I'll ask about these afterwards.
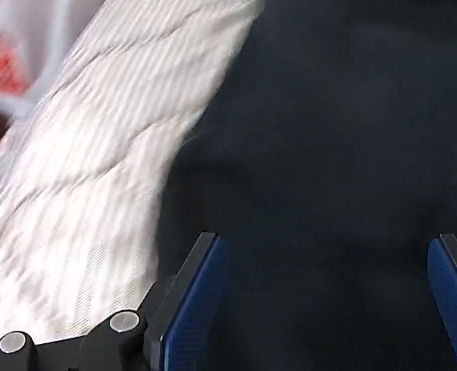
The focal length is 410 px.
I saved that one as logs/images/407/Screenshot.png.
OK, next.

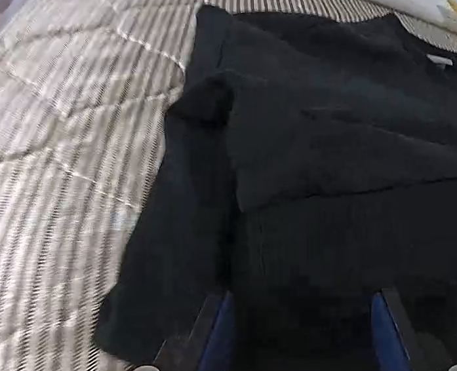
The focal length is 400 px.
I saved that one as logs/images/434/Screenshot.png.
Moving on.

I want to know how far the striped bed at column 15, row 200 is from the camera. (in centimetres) 19 cm.
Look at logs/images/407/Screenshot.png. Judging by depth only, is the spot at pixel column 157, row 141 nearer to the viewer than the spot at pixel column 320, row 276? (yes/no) No.
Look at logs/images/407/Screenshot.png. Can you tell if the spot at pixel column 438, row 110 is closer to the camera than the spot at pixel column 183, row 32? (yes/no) Yes.
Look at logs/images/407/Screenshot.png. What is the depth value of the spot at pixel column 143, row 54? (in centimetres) 32 cm.
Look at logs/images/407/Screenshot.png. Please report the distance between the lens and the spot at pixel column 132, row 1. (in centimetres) 37 cm.
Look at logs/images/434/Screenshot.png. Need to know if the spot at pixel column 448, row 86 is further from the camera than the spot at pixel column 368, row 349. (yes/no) Yes.
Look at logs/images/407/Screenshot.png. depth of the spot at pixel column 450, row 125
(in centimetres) 23 cm.
